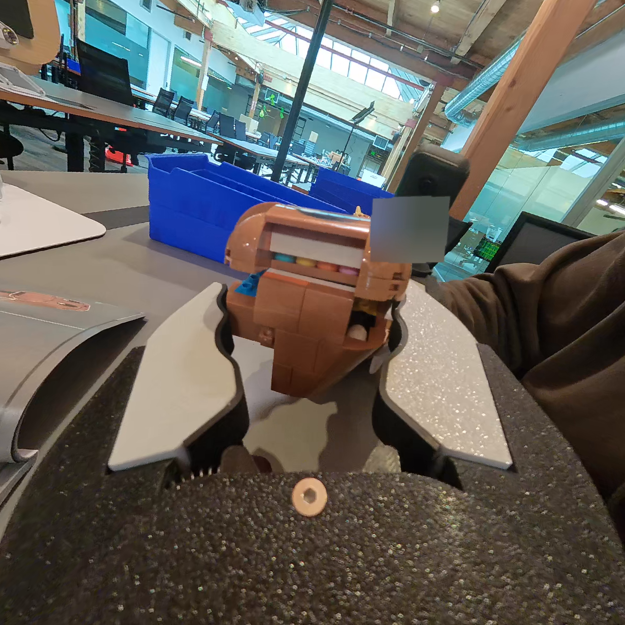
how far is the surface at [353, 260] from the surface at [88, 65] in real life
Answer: 339.7 centimeters
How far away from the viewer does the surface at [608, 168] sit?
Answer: 236.4 centimeters
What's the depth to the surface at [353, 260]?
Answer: 9.1 centimeters
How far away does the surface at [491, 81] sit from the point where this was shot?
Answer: 363.2 centimeters
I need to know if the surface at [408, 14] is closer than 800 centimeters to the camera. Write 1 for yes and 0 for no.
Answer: 1
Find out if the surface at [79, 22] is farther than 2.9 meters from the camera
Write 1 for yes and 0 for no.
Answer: 1
